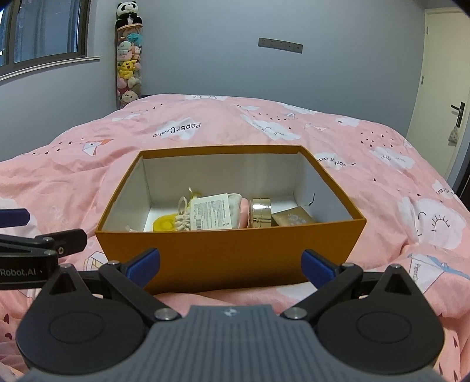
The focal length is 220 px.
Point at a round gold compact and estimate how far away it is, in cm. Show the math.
Location: (260, 207)
Endpoints: (249, 213), (271, 213)
Size in pixels = 271 − 249 = 22 px
Physical size ≈ 3.0 cm
Depth = focal length × physical size ÷ size in pixels = 220 × 3.0 ÷ 22 = 30.0 cm
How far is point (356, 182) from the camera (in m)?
0.401
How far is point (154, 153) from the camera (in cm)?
36.6
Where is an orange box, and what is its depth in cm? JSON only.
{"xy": [196, 260], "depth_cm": 21.0}
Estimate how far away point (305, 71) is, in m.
1.780
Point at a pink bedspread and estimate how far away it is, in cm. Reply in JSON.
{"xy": [66, 182], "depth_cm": 35.8}
